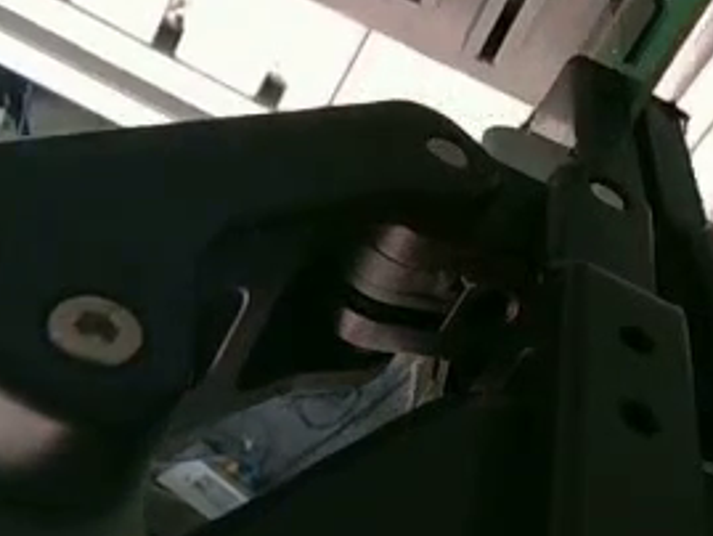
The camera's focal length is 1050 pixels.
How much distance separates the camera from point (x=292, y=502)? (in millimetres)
approx. 75 millimetres
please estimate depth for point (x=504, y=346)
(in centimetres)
approx. 10.9 centimetres
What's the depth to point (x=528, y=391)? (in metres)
approx. 0.093 metres
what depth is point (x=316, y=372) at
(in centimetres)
approx. 11.2 centimetres
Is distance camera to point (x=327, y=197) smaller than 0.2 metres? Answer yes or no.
yes
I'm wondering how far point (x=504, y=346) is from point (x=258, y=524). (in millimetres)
approx. 43 millimetres
